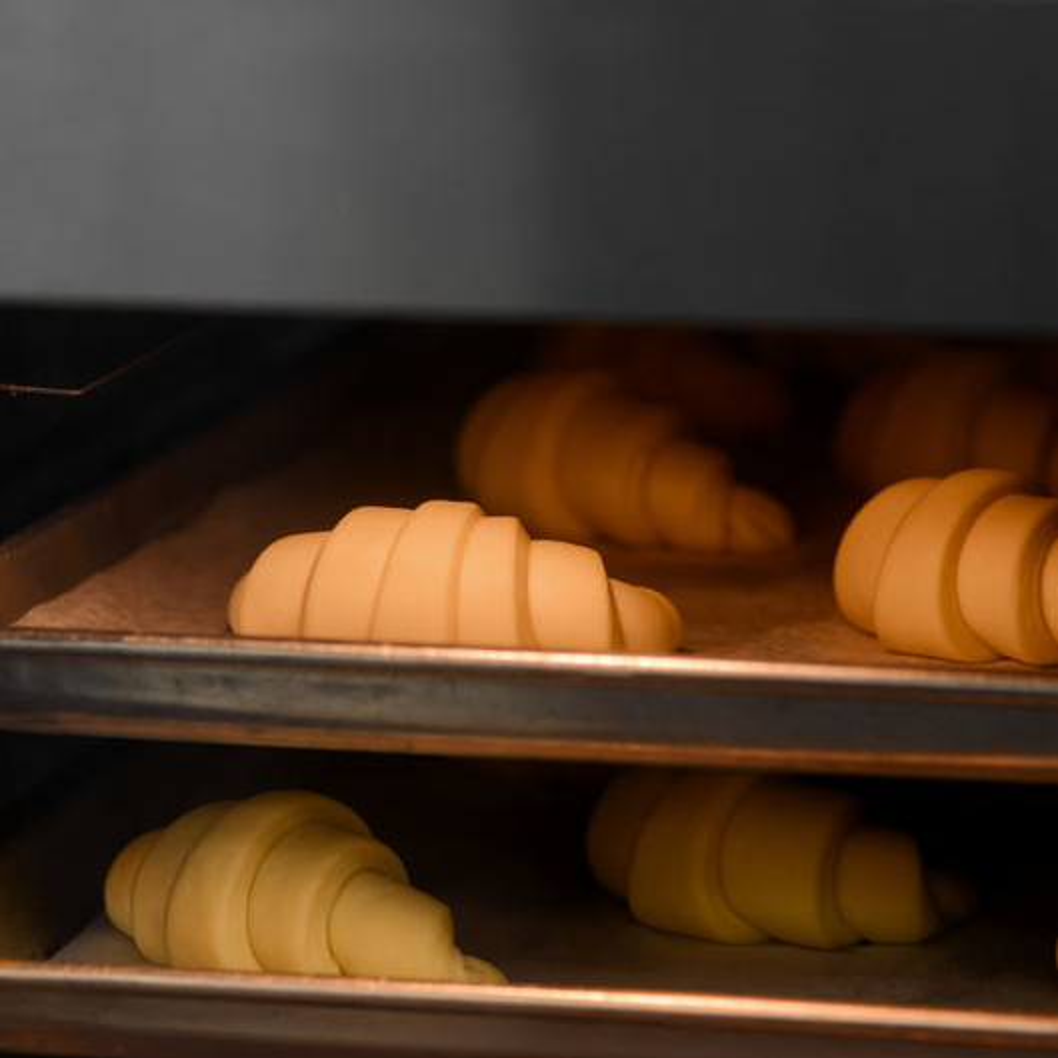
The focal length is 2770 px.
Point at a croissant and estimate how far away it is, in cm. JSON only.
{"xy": [445, 585], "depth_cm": 82.7}
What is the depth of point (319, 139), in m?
0.71
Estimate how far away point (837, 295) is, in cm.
70.6
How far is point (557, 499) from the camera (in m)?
0.98
